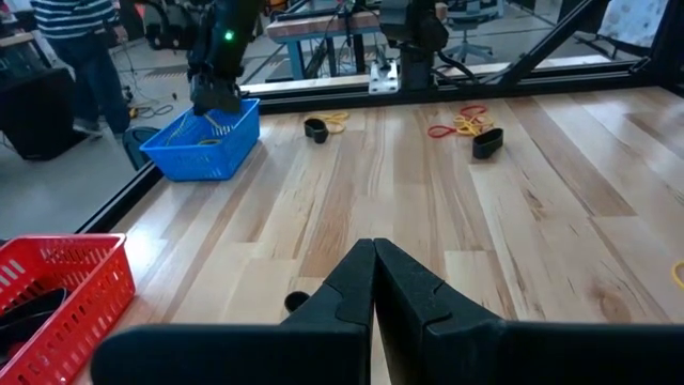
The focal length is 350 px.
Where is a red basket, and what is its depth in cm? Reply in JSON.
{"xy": [77, 262], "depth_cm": 29.9}
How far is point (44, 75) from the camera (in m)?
2.726
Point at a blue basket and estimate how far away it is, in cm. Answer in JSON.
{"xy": [188, 160], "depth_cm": 43.0}
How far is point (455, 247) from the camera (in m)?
0.305
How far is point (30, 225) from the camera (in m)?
2.016
